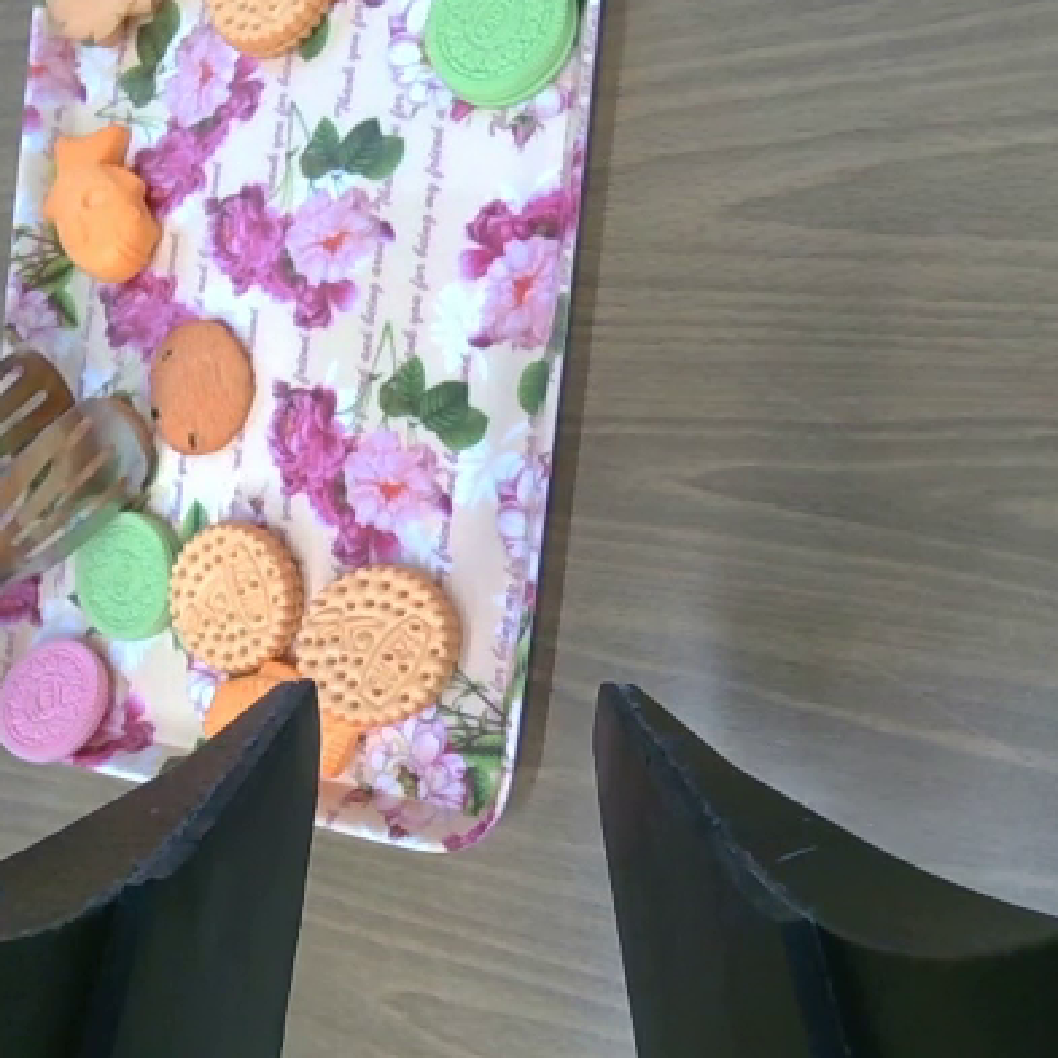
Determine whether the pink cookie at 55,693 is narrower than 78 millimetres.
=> yes
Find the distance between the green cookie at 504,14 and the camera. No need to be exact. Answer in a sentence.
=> The range from the camera to the green cookie at 504,14 is 294 millimetres.
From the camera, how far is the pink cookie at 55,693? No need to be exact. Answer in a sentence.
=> The pink cookie at 55,693 appears at a camera distance of 363 millimetres.
